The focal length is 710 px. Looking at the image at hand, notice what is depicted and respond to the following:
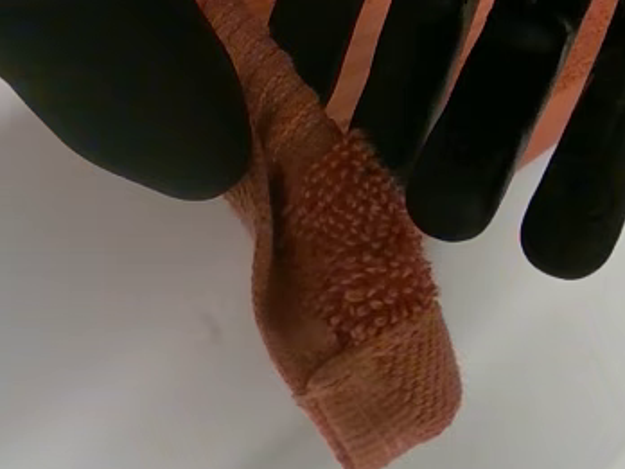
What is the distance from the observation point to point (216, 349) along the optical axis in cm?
20.2

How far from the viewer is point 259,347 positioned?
20.8 centimetres

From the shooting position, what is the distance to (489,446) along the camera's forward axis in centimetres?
22.2

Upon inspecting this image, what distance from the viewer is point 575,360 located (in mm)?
240

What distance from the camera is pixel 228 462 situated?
19.7 centimetres

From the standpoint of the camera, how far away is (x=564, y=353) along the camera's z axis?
0.783ft

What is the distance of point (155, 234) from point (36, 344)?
0.04 m

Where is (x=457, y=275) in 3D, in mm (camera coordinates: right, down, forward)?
(48, 14, 232)

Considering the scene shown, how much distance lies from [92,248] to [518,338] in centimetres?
13.7

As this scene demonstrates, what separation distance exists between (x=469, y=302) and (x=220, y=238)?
0.08 m

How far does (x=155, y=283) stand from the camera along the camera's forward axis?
201mm

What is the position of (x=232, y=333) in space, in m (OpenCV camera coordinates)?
(-0.023, 0.029, 0.205)

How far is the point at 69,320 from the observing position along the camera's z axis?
191 mm

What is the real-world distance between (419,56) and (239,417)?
115 millimetres

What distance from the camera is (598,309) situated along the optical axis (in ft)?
0.81

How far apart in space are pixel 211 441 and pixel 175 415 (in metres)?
0.01

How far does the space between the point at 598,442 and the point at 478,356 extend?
0.06 metres

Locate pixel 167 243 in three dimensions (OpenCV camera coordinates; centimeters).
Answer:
(-4.1, 0.3, 20.4)
